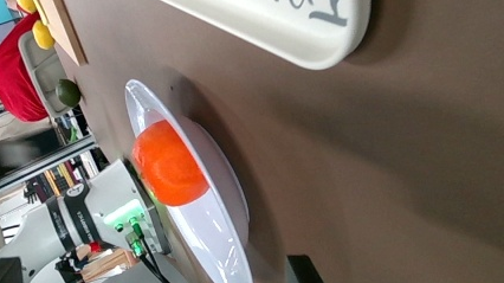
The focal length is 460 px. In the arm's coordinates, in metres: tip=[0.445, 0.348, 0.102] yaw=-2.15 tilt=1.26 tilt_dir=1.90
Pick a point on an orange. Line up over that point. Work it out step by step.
Orange: at (173, 174)
Going straight down, the gripper lands at: (370, 144)
Error right in the image ≈ -0.094 m
Error up in the image ≈ -0.156 m
Image right, in the arm's axes = (cos(yaw), sin(yaw)) = (cos(-2.15), sin(-2.15)) = (-0.547, -0.837)
Image up, in the arm's axes = (-sin(yaw), cos(yaw)) = (0.837, -0.547)
Move = error right · image right + error up · image up = -0.094 · (-0.547, -0.837) + (-0.156) · (0.837, -0.547) = (-0.079, 0.164) m
New position = tip + move = (0.445, 0.348) + (-0.079, 0.164) = (0.366, 0.512) m
Length of the move = √((-0.079)² + 0.164²) = 0.182 m
Lined up before moving (within 0.02 m)? 0.182 ≥ 0.02, so no
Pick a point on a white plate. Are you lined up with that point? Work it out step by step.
White plate: at (212, 224)
Going straight down, the gripper lands at: (370, 144)
Error right in the image ≈ -0.076 m
Error up in the image ≈ -0.269 m
Image right, in the arm's axes = (cos(yaw), sin(yaw)) = (cos(-2.15), sin(-2.15)) = (-0.547, -0.837)
Image up, in the arm's axes = (-sin(yaw), cos(yaw)) = (0.837, -0.547)
Move = error right · image right + error up · image up = -0.076 · (-0.547, -0.837) + (-0.269) · (0.837, -0.547) = (-0.184, 0.211) m
New position = tip + move = (0.445, 0.348) + (-0.184, 0.211) = (0.261, 0.559) m
Length of the move = √((-0.184)² + 0.211²) = 0.280 m
Lined up (within 0.02 m)? 0.280 ≥ 0.02, so no
